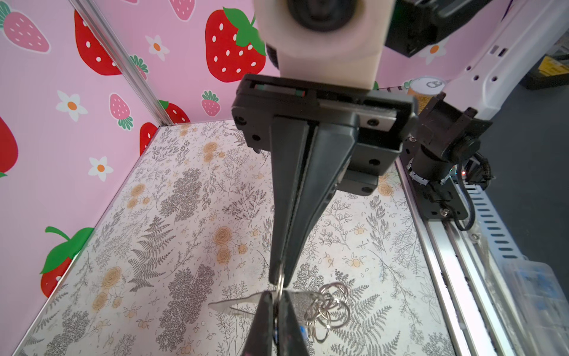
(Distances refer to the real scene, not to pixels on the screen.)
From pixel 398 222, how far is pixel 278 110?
0.361 meters

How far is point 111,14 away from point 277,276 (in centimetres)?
76.0

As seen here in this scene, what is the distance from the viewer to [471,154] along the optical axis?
1.012 ft

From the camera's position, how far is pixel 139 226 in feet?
1.545

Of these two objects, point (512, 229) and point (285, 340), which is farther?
point (512, 229)

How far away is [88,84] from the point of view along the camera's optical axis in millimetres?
519

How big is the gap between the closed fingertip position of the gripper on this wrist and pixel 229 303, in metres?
0.293

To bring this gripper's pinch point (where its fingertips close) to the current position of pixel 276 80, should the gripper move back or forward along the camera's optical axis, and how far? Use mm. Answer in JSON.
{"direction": "forward", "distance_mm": 21}

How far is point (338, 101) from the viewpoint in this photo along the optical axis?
107 millimetres

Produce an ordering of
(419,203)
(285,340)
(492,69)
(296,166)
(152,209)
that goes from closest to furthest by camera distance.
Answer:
(285,340), (296,166), (492,69), (419,203), (152,209)

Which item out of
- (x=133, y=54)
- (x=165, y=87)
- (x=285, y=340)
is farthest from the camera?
(x=165, y=87)

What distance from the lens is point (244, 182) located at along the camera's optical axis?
48.8 centimetres

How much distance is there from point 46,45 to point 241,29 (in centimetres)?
43.3

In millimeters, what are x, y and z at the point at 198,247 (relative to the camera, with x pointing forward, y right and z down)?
(412, -160, 118)

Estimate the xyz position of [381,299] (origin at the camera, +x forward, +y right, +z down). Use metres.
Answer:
(0.307, 0.163, 0.163)

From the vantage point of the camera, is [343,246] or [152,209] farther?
[152,209]

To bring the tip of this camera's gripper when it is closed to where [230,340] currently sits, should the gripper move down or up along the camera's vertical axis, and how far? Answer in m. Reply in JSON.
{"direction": "down", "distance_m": 0.174}

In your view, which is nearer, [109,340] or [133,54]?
[109,340]

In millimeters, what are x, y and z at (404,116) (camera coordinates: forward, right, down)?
(104, 67, -34)

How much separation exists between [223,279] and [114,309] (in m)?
0.212

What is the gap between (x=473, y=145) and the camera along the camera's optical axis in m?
0.296

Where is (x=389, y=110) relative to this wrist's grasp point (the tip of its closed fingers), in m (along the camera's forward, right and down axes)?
(0.009, 0.060, -0.087)

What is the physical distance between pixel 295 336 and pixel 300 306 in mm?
287

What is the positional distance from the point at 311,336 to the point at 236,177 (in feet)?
1.134

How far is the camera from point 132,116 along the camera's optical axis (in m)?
0.642

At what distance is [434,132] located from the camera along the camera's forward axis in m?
0.315

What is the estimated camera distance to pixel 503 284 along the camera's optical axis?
288mm
